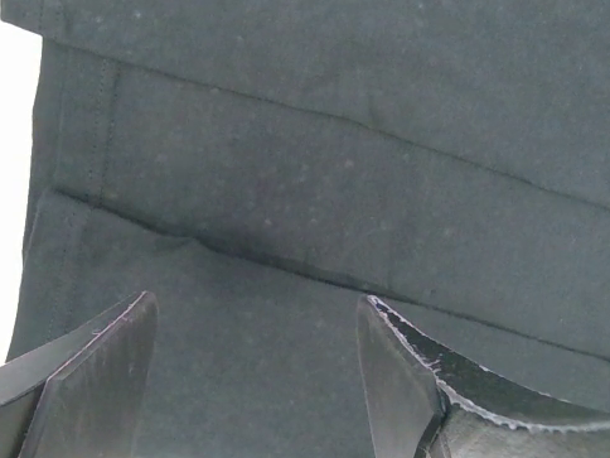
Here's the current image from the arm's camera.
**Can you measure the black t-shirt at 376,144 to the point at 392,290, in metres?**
0.07 m.

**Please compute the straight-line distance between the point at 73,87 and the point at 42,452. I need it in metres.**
0.15 m.

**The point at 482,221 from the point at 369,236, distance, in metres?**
0.05 m.

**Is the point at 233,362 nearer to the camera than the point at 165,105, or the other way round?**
The point at 165,105.

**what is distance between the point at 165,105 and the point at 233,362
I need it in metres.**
0.11 m.

